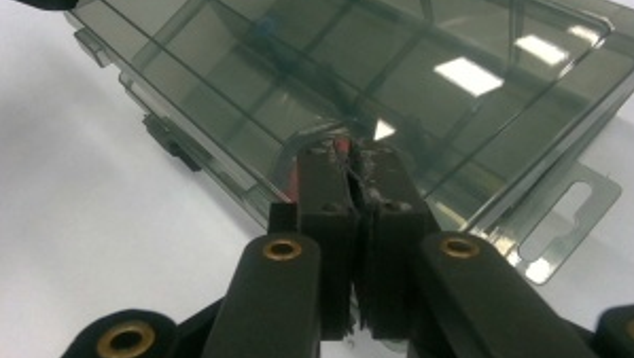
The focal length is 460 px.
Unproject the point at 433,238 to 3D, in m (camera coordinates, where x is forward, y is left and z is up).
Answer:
(0.078, -0.020, -0.010)

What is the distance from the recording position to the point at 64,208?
0.894 feet

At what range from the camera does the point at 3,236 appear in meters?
0.28

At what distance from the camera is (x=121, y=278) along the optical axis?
0.24 metres

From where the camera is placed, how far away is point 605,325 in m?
0.06

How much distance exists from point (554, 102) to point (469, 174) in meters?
0.05

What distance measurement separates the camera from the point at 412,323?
0.08 meters

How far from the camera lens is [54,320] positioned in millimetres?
242

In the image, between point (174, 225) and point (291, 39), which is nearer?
point (174, 225)

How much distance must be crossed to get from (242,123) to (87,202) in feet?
0.35

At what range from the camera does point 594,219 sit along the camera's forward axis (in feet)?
0.47

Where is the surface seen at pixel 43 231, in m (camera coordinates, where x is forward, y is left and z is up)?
(0.271, 0.164, -0.032)

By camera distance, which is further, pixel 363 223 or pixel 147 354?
pixel 363 223

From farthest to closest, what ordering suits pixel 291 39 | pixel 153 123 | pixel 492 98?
pixel 291 39
pixel 153 123
pixel 492 98

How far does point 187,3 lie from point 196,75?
39 mm

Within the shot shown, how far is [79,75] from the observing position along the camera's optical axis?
12.64 inches

